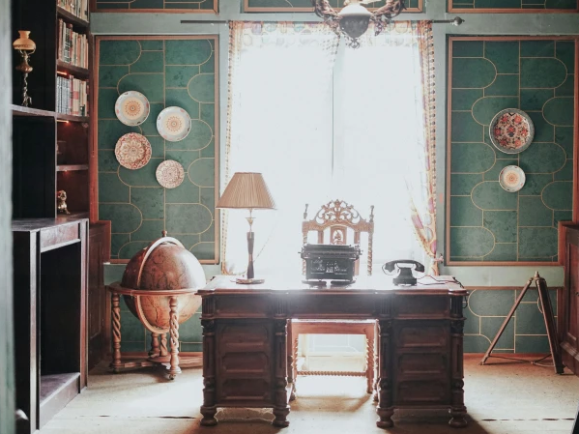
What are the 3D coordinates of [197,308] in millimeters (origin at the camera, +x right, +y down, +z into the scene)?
(-781, 783, 6997)

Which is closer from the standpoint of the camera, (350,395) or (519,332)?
(350,395)

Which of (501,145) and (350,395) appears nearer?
(350,395)

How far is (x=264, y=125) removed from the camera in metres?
7.10

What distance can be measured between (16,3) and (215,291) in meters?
2.66

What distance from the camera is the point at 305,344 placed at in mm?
7044

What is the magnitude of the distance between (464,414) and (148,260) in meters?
2.74

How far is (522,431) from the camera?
5136mm

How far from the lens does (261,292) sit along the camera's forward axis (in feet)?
17.3

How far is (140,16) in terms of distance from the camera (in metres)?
7.12

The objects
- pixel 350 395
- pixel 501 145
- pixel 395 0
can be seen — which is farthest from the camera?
pixel 501 145

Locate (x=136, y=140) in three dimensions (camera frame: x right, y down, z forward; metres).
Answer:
(-1.33, -0.67, 7.21)

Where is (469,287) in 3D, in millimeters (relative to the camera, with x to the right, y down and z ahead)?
(1579, 620, 7125)

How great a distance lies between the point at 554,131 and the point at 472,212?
100 centimetres

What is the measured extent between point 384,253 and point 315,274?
1.82 metres

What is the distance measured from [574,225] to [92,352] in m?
4.26

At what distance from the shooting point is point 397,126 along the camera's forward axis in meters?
7.10

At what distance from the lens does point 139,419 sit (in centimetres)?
549

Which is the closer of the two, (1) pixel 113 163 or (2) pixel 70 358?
(2) pixel 70 358

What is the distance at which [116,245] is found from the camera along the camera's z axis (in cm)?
730

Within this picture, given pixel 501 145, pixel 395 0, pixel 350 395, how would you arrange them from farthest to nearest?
1. pixel 501 145
2. pixel 350 395
3. pixel 395 0

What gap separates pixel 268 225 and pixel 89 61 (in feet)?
6.89

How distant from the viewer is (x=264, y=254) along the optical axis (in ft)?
23.6
